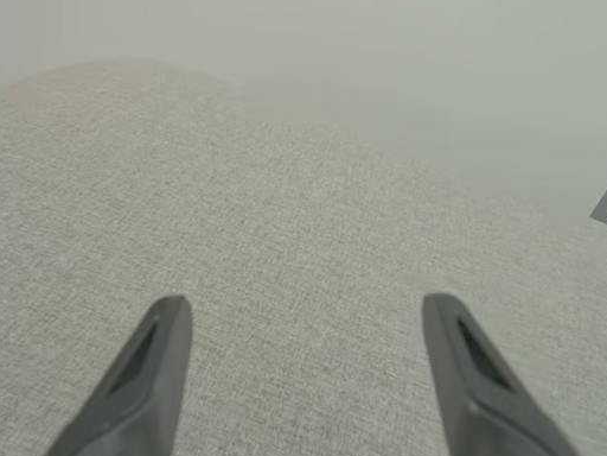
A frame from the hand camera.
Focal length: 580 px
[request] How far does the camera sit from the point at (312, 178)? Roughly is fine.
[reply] 0.37 m
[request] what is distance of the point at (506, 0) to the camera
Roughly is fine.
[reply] 0.70 m
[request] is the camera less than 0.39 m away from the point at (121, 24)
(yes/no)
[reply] no
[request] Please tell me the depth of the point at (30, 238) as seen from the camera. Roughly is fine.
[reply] 0.26 m
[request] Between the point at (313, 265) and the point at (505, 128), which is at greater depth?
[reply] the point at (505, 128)
